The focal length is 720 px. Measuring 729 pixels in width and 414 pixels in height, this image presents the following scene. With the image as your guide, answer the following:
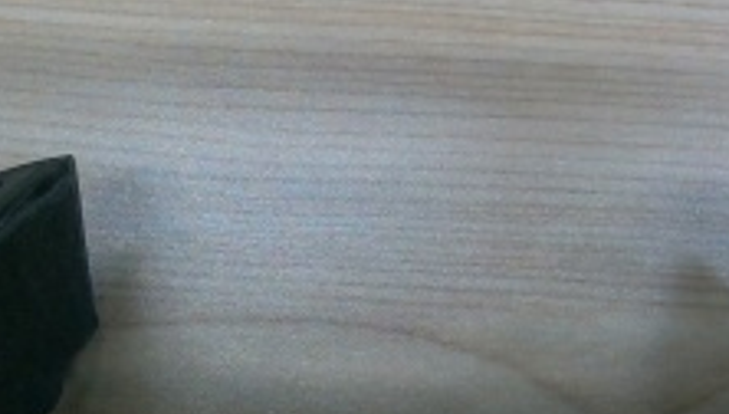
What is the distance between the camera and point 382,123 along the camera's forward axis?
0.354ft

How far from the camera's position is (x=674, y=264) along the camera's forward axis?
10.1cm

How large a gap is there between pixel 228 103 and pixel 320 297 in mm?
33

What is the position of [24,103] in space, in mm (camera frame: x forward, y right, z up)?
(108, -52, 16)

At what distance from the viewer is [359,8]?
11.5 cm

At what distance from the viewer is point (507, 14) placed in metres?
0.115

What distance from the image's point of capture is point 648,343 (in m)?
0.097

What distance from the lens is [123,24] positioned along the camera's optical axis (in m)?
0.113

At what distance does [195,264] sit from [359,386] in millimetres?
28

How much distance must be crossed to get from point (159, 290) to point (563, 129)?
6.3 centimetres

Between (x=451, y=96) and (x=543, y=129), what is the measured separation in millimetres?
15

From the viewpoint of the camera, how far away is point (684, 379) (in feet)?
0.313

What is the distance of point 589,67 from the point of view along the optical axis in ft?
0.367

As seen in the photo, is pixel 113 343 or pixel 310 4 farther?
pixel 310 4

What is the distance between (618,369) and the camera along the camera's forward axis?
96 mm

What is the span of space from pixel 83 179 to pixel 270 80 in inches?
1.23

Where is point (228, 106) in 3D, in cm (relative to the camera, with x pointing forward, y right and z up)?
(10.9, -2.1, 1.5)

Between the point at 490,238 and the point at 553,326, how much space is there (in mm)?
15

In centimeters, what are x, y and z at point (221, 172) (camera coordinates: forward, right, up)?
(10.5, -2.1, 0.5)
